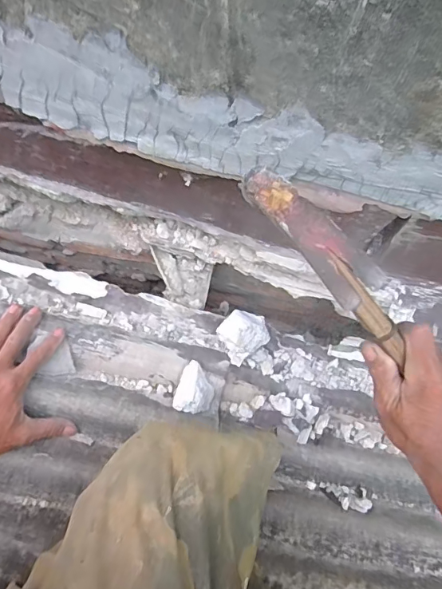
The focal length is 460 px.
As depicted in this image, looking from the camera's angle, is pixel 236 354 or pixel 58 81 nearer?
pixel 58 81

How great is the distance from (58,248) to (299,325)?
47.3cm

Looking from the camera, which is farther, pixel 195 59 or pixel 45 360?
pixel 45 360

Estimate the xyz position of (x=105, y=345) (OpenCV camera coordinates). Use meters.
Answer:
(-0.144, 0.063, 0.568)

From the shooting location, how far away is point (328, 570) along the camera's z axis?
563mm

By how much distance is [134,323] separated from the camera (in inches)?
23.47

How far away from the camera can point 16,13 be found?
14.01 inches

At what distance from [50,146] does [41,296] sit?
0.186 meters

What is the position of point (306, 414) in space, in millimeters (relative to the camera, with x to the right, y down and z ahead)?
(114, 160, 608)

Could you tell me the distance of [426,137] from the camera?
15.50 inches

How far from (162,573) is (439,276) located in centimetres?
50.0

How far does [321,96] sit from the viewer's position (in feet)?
1.226

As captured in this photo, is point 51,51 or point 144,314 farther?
point 144,314

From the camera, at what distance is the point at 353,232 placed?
0.543 m

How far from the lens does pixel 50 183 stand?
22.53 inches

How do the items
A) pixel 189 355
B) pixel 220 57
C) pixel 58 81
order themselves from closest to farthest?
pixel 220 57 < pixel 58 81 < pixel 189 355

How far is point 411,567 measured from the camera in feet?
1.958

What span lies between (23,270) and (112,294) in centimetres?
11.2

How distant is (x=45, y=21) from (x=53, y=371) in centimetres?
36.7

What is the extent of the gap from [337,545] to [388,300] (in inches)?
13.18

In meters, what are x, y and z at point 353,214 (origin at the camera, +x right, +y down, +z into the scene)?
(0.149, -0.090, 0.509)

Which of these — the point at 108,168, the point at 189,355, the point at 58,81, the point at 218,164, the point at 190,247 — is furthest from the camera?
the point at 190,247

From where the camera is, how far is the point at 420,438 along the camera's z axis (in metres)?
0.364
